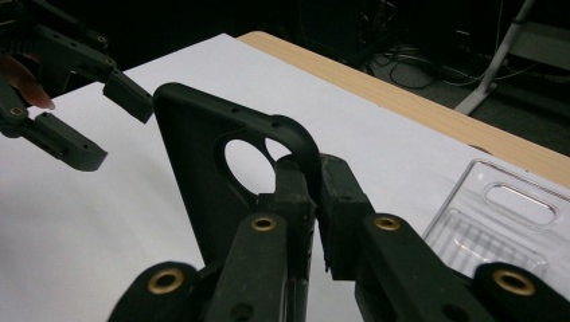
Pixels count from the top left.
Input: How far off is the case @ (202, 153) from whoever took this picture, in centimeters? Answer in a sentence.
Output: From the viewpoint of this photo, the case @ (202, 153) is 11.2 centimeters away.
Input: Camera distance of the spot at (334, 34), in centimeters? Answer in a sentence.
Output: The spot at (334, 34) appears at a camera distance of 163.4 centimeters.
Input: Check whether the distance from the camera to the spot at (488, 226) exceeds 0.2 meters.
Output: yes
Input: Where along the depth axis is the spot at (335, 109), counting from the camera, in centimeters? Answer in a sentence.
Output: Along the camera's viewing axis, the spot at (335, 109) is 44.6 centimeters out.
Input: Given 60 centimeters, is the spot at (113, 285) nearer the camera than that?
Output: yes
